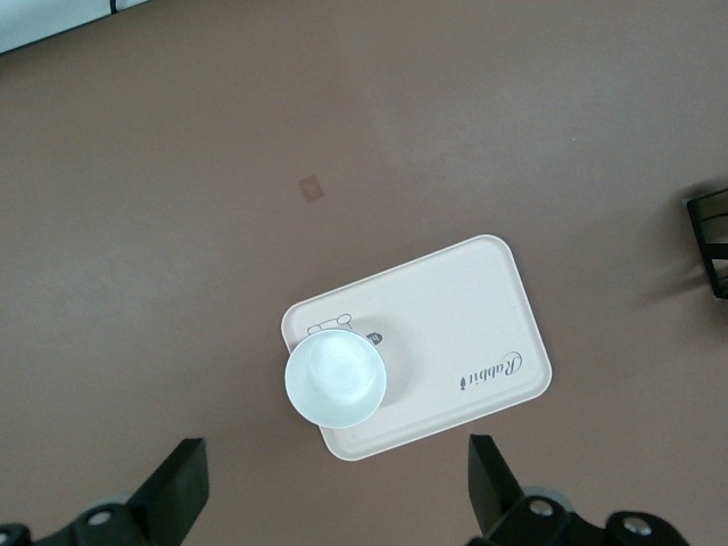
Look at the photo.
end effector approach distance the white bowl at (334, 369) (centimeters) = 38.3
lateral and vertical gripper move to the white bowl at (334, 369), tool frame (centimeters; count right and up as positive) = (-3.1, -8.6)
